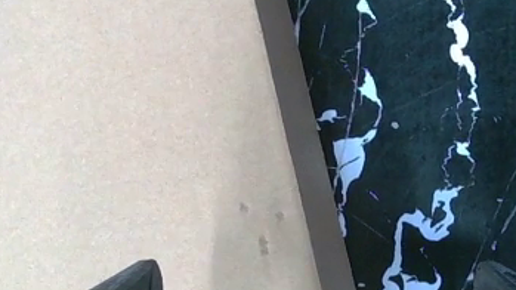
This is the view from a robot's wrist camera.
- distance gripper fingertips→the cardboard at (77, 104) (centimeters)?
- ~11.5 cm
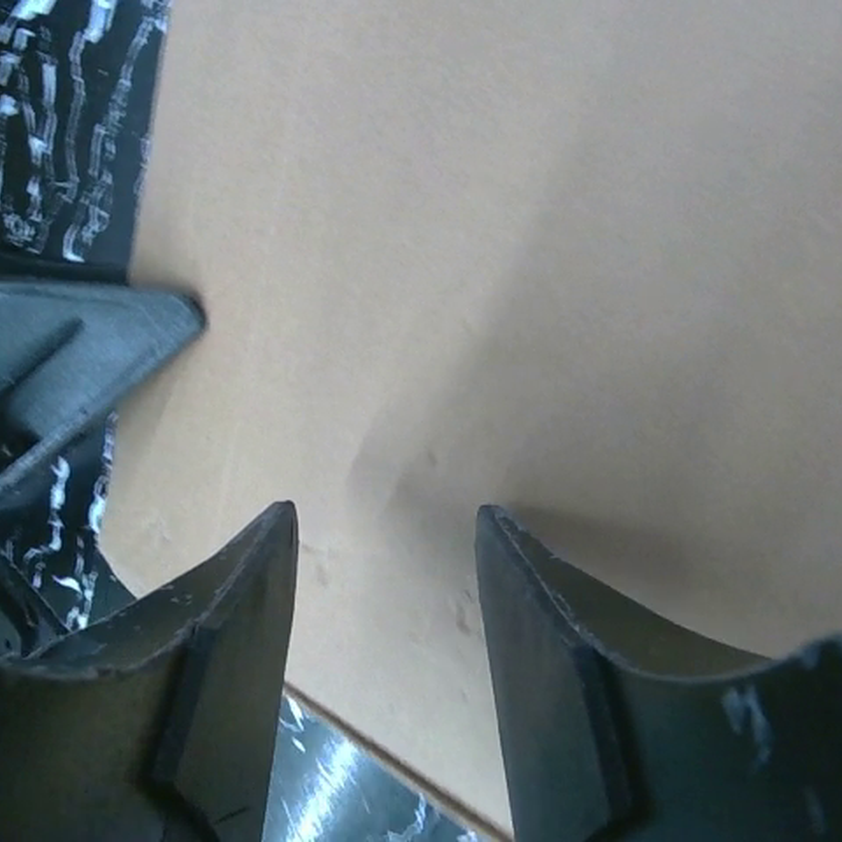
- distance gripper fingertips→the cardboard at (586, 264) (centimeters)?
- ~6.7 cm
